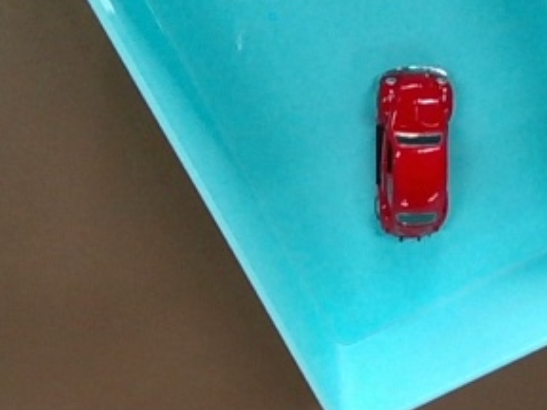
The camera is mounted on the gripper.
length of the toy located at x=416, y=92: 10 centimetres
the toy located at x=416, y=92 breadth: 4 centimetres
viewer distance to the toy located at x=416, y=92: 43 centimetres
